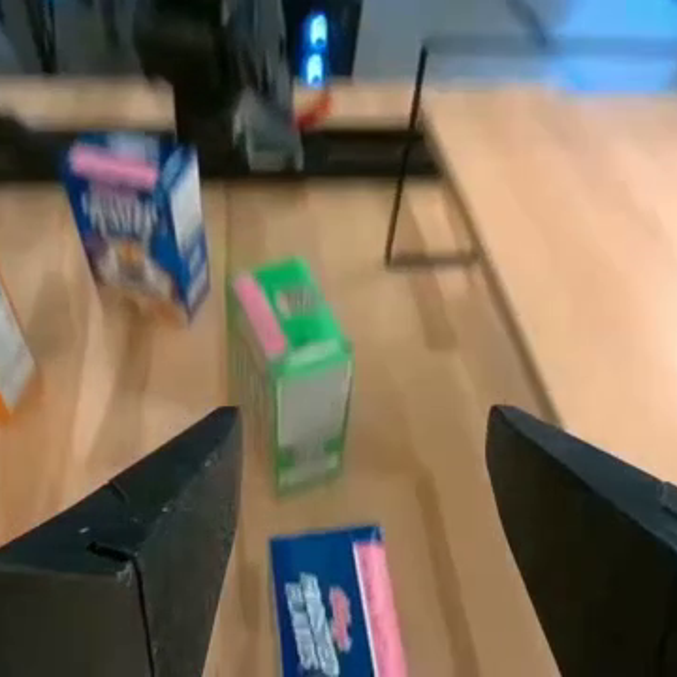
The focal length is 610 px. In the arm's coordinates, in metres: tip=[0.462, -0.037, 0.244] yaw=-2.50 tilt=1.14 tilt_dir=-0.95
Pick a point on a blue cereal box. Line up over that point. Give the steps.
Blue cereal box: at (335, 610)
Spot straight below the gripper: (336, 653)
Gap right in the image ≈ 0.000 m
Gap up in the image ≈ 0.014 m
Image right, in the arm's axes = (cos(yaw), sin(yaw)) = (cos(-2.50), sin(-2.50)) = (-0.801, -0.598)
Image up, in the arm's axes = (-sin(yaw), cos(yaw)) = (0.598, -0.801)
Move = gap right × image right + gap up × image up = 0.000 × (-0.801, -0.598) + 0.014 × (0.598, -0.801) = (0.008, -0.011) m
New position = tip + move = (0.462, -0.037) + (0.008, -0.011) = (0.470, -0.048) m
Length of the move = √(0.008² + (-0.011)²) = 0.014 m
Lined up before the move (within 0.02 m)? 0.014 < 0.02, so yes
